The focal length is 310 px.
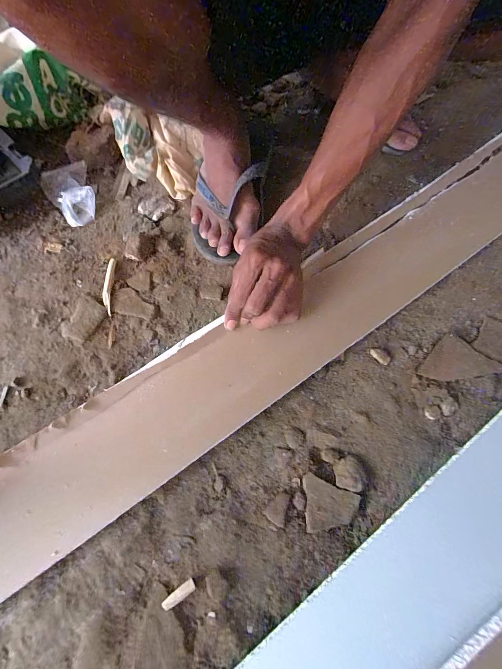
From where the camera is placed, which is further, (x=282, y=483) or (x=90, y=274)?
(x=90, y=274)

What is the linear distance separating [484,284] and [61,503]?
1.770ft

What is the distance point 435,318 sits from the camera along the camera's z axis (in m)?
0.38

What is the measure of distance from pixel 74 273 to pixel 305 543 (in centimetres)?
43.3

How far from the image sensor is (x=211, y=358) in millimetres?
347

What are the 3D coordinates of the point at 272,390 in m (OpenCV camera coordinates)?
(0.023, 0.060, 0.328)

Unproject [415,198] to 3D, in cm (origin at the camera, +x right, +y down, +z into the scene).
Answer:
(24.2, -19.9, 44.9)

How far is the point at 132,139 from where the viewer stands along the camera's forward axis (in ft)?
1.51

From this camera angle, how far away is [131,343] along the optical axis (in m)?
0.38

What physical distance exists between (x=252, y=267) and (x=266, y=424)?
0.17 metres

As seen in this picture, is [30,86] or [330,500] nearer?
[330,500]

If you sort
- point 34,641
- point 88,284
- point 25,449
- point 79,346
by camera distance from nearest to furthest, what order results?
point 34,641 < point 25,449 < point 79,346 < point 88,284

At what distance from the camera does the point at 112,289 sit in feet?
1.37

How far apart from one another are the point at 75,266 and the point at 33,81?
0.30m

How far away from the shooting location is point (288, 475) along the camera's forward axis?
0.31m

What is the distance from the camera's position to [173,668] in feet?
0.77

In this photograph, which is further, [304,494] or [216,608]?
[304,494]

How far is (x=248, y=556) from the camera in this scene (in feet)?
0.91

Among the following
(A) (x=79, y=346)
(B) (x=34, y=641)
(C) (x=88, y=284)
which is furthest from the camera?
(C) (x=88, y=284)

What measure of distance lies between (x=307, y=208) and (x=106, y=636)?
0.43 metres

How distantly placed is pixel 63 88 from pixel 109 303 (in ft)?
1.28

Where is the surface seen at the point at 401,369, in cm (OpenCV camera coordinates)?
(17.6, 4.1, 35.8)

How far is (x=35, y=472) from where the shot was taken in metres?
0.29
